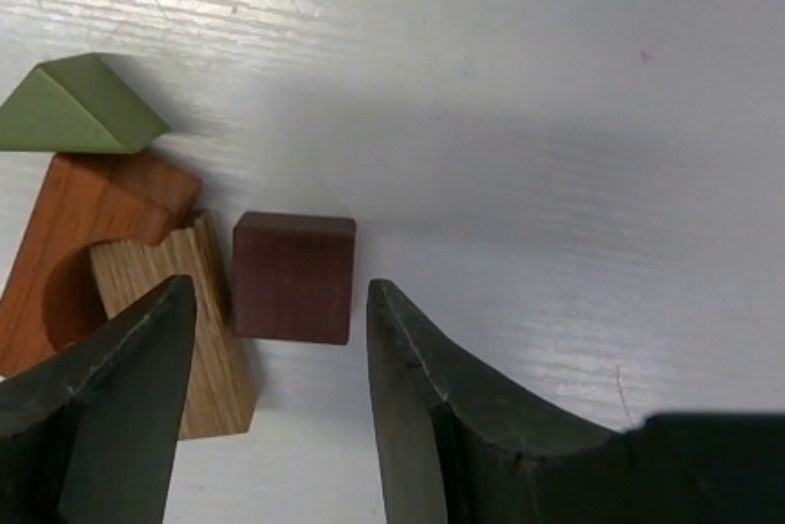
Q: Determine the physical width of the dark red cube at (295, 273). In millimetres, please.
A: Probably around 29 mm.
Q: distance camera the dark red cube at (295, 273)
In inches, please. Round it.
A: The depth is 7 in.
